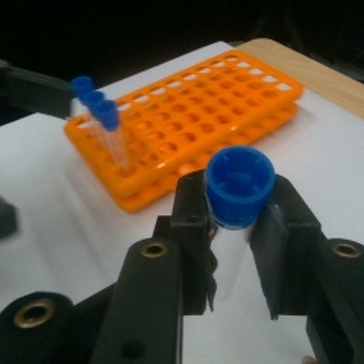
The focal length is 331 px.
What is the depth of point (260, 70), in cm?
39.6
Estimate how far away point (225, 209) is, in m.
0.081
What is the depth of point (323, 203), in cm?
31.5
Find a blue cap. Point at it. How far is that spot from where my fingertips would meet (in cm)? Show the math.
Where the fingertips would meet: at (224, 200), depth ~ 11.2 cm
Blue cap: at (240, 181), depth ~ 8.8 cm
Forward = object depth - fingertip depth = 8.8 - 11.2 = -2.4 cm
Right of the fingertips ~ 0.2 cm
Down from the fingertips ~ -0.7 cm
Straight-line distance = sqrt(forward**2 + right**2 + down**2) = sqrt((-2.4)**2 + 0.2**2 + (-0.7)**2) = 2.5 cm
